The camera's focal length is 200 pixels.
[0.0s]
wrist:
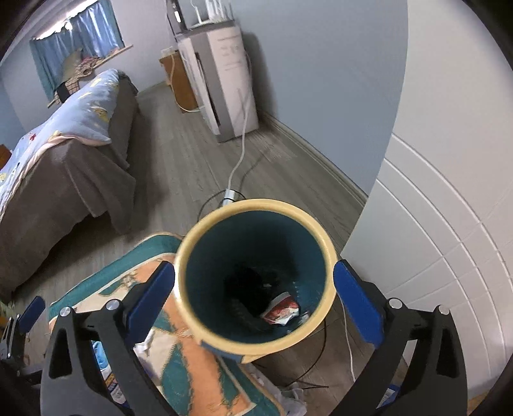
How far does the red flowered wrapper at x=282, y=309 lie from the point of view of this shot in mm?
405 mm
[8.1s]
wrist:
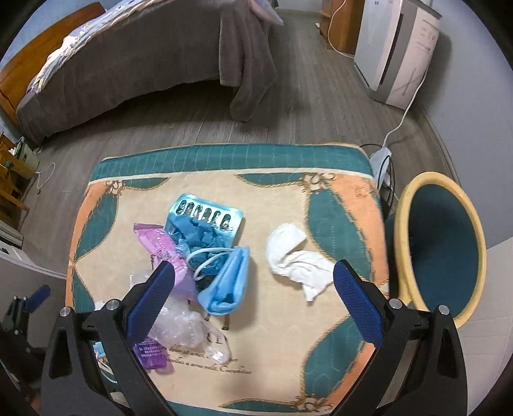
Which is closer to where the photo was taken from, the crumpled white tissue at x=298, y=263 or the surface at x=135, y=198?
the crumpled white tissue at x=298, y=263
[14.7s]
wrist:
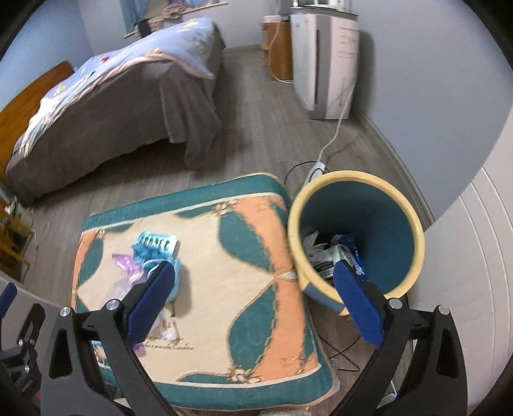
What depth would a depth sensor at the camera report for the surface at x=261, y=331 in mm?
246 mm
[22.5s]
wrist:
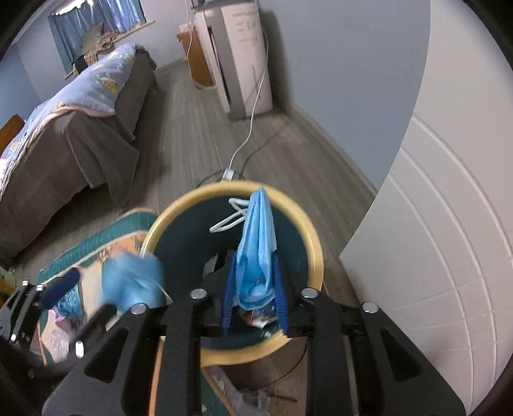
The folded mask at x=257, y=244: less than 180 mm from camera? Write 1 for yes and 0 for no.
1
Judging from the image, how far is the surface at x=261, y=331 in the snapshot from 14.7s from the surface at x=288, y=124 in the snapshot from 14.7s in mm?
917 mm
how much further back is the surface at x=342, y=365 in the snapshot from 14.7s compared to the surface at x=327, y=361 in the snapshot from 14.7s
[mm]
105 mm
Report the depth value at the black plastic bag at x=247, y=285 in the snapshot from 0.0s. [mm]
441 mm
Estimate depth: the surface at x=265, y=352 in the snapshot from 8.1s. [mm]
182 mm
